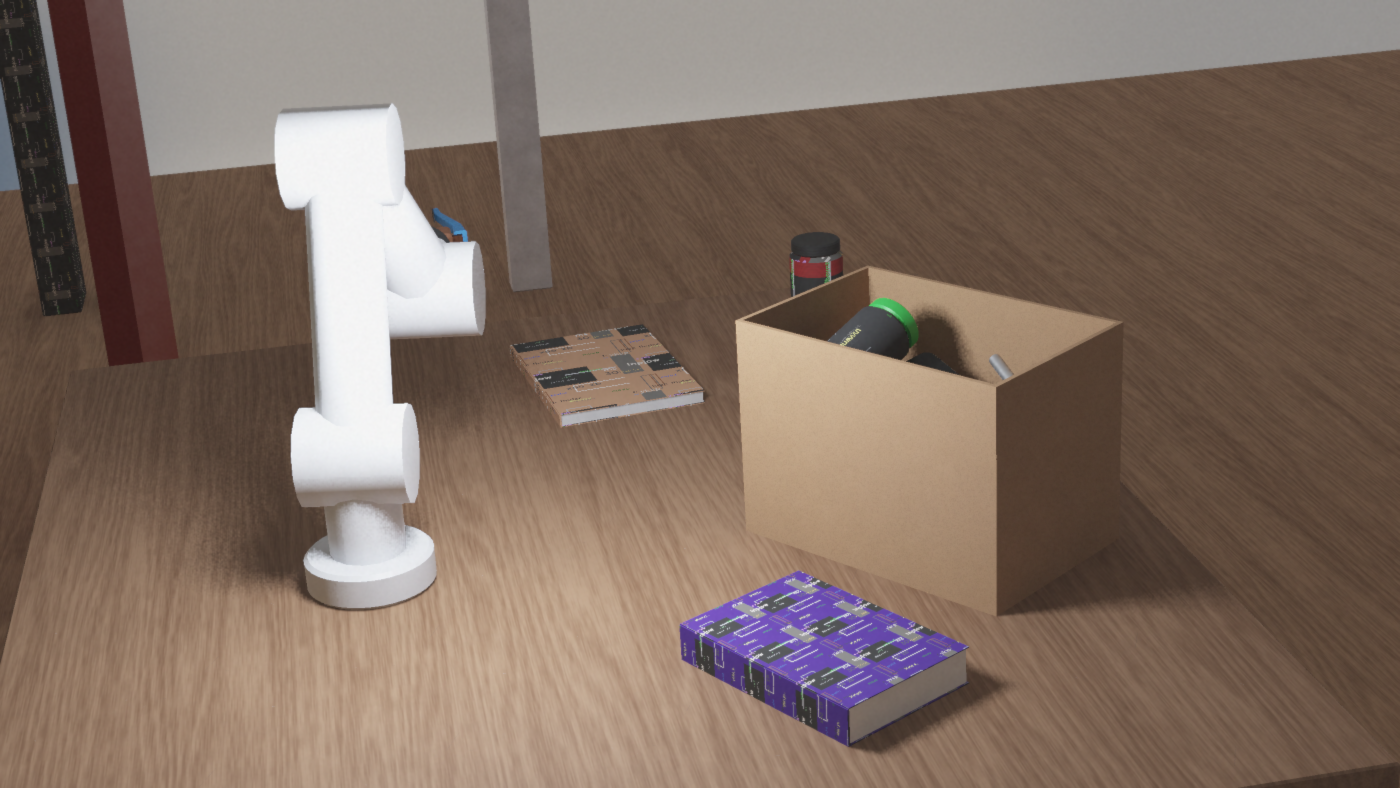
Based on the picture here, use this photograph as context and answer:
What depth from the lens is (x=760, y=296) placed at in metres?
2.70

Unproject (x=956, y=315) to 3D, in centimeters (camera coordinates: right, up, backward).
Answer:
(25.1, 7.7, -202.9)

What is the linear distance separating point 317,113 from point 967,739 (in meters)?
0.81

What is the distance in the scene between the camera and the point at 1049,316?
1951mm

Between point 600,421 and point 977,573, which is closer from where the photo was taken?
point 977,573

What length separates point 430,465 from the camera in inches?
88.12

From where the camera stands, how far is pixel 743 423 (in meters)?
2.00

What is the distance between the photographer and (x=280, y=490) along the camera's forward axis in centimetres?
219.7

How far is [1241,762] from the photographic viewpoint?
160.4 cm

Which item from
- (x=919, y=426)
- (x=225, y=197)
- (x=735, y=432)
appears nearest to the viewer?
(x=919, y=426)

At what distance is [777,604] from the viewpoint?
1.82m

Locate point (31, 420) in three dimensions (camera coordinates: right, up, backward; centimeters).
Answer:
(-145.1, -5.8, -449.2)

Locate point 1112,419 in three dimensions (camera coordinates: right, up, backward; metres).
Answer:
(0.383, -0.024, -1.924)

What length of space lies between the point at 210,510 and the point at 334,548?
27.5 centimetres

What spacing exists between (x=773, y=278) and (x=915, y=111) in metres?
1.70

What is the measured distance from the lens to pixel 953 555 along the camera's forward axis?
73.28 inches

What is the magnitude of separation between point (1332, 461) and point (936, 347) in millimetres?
2105

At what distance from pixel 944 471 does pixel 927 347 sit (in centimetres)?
25.8

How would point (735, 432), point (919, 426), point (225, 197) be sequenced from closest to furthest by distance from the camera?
1. point (919, 426)
2. point (735, 432)
3. point (225, 197)

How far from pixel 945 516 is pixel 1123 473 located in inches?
84.67

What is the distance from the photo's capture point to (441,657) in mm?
1833
